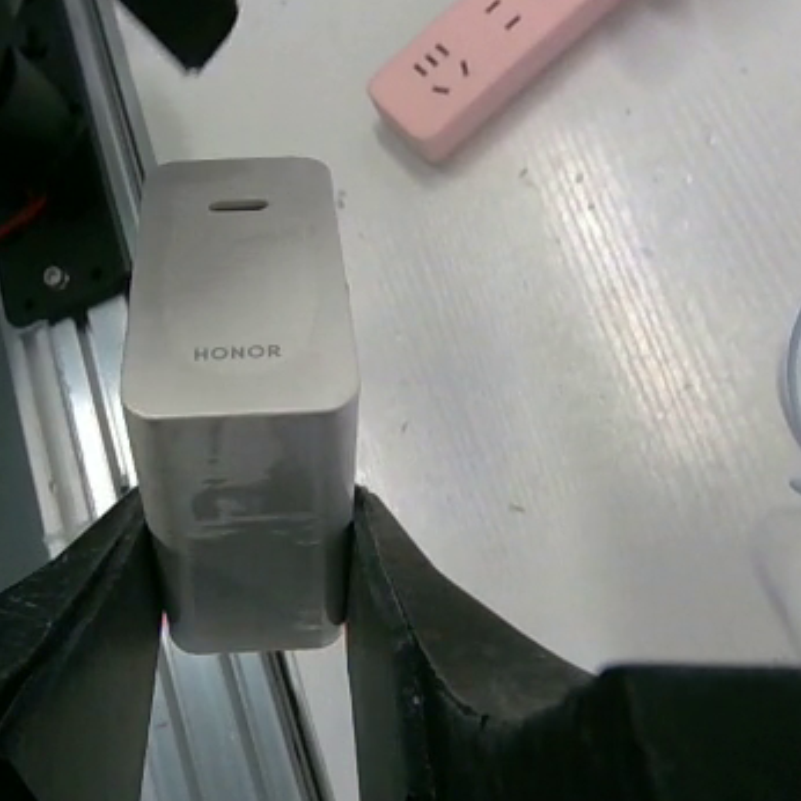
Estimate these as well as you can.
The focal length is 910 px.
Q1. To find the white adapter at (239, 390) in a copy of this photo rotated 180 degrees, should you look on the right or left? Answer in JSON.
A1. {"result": "right"}

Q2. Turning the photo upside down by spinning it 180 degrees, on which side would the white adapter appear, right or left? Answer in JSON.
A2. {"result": "right"}

